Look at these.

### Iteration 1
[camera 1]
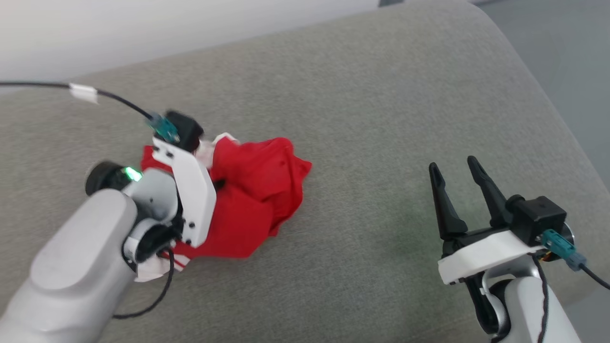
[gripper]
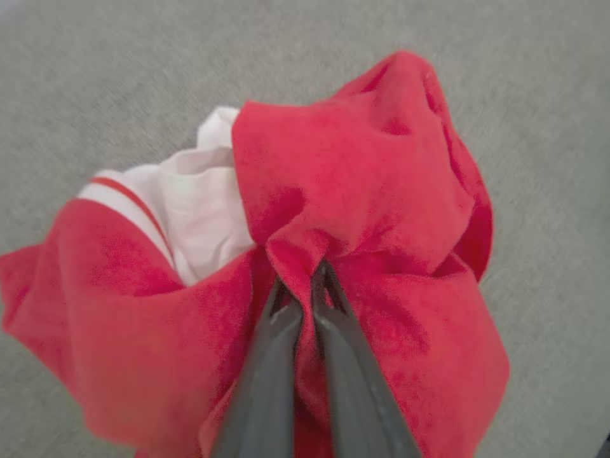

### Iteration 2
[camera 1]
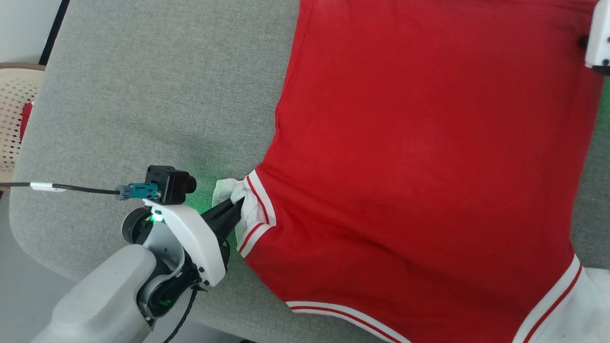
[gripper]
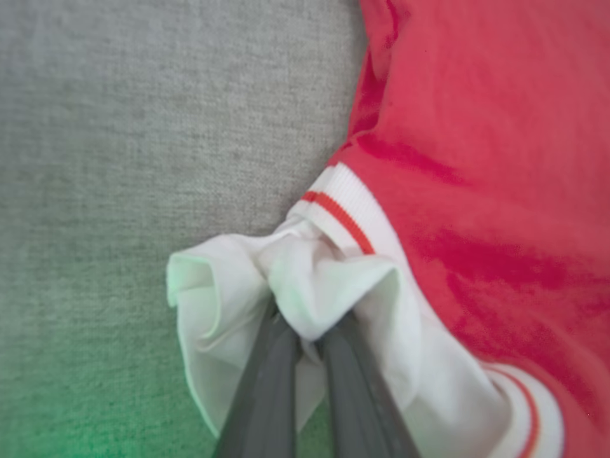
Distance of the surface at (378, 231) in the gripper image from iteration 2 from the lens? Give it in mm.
86 mm
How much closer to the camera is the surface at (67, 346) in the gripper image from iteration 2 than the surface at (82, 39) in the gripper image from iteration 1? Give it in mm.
111 mm
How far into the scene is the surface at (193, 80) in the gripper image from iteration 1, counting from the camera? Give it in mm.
176 mm
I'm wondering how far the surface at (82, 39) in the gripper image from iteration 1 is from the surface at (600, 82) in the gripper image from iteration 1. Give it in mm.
359 mm
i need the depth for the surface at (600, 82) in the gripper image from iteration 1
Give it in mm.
217 mm
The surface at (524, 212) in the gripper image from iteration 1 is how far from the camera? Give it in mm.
187 mm
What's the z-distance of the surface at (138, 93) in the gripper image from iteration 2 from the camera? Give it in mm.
75 mm
